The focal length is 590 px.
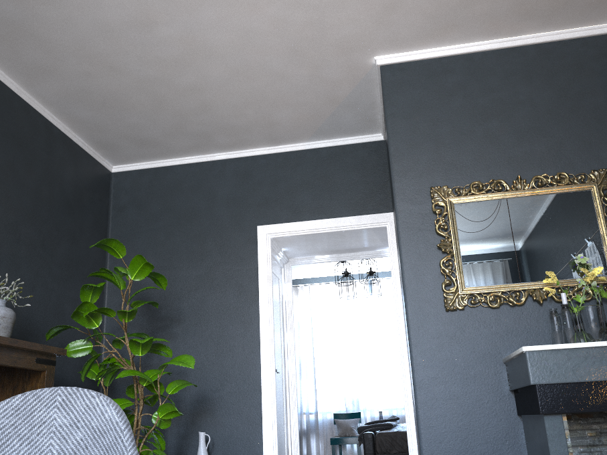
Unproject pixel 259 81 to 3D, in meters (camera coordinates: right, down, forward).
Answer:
(-0.31, -1.04, 4.21)

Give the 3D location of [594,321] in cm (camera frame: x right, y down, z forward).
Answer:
(150, 49, 309)

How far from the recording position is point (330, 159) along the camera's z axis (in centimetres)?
511

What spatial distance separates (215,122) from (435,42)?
1.82m

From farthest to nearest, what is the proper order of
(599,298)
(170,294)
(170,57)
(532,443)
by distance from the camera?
(170,294) > (170,57) > (599,298) > (532,443)

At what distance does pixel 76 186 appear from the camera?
15.7ft

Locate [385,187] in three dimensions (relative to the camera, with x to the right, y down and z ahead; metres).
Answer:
(0.68, -0.33, 4.95)

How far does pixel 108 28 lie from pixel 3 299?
1.71m

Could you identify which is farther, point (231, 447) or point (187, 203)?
point (187, 203)

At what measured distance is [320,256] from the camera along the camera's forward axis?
581cm

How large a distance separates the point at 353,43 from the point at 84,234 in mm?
2649

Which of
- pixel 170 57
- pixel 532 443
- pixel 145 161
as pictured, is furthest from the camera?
pixel 145 161

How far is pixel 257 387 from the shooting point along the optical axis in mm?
4627

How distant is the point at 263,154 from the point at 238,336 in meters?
1.60

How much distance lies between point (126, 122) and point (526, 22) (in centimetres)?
298

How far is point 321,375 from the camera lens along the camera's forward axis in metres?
9.00

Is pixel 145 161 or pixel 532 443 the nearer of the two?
pixel 532 443

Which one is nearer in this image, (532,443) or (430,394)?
(532,443)

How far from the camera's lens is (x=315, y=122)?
15.8 feet

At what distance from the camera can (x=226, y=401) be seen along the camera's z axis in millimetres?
4634

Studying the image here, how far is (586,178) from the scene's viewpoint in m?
3.55

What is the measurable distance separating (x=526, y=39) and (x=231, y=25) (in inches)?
74.9

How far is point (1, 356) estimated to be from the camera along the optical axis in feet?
9.95
